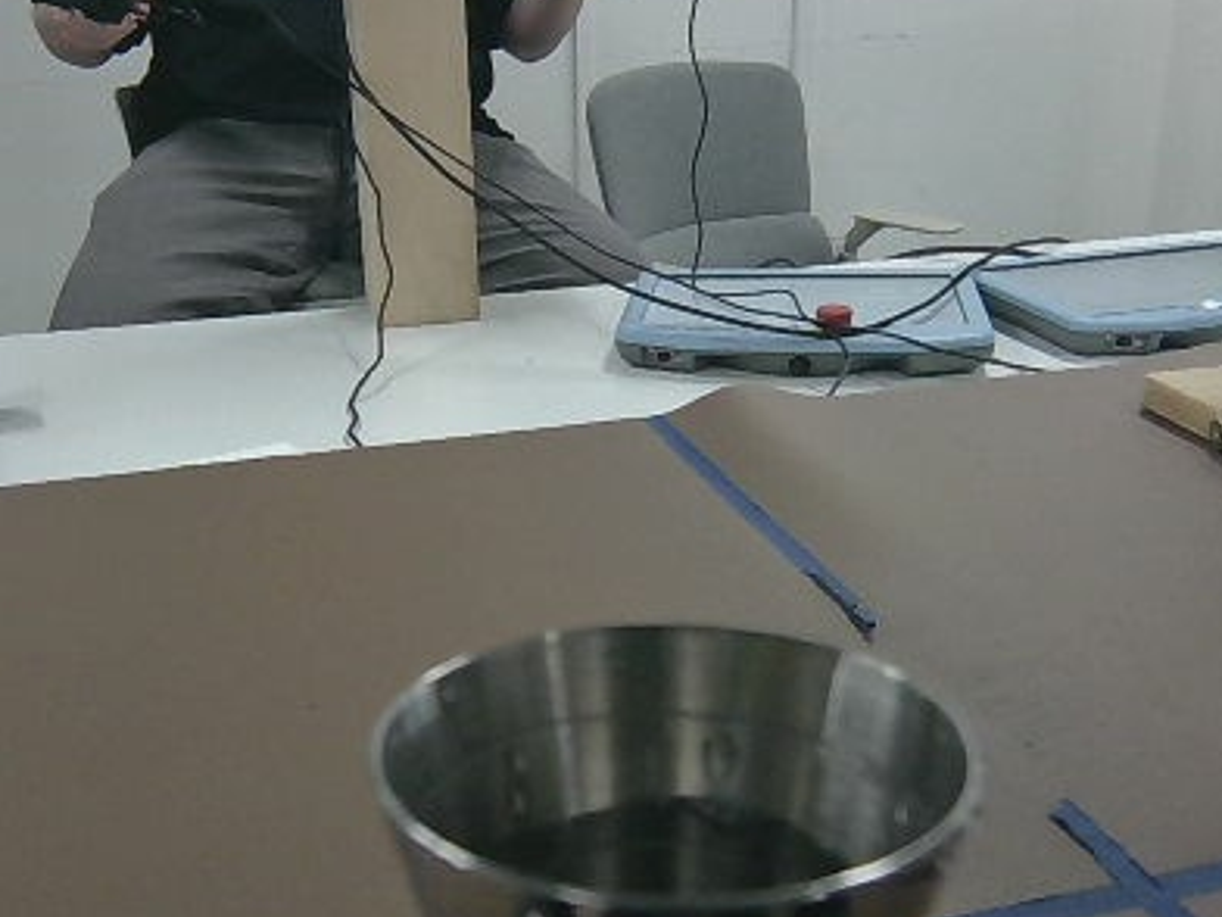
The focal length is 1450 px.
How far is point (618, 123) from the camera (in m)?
2.13
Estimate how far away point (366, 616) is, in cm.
53.5
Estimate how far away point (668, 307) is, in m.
1.22
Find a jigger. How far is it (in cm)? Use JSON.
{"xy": [674, 834], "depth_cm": 14.1}
